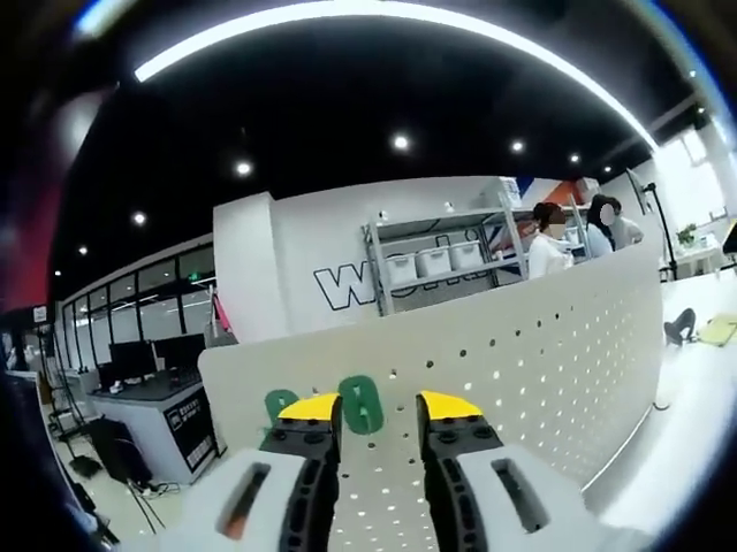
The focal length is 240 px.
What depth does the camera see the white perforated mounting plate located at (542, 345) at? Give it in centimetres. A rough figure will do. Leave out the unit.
17
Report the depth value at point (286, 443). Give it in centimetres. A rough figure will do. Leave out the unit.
7
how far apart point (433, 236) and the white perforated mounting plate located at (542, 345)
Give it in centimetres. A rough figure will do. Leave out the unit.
274
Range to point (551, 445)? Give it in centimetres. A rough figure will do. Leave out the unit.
16
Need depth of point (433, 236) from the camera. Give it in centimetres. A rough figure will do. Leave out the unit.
278
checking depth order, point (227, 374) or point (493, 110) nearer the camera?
point (227, 374)
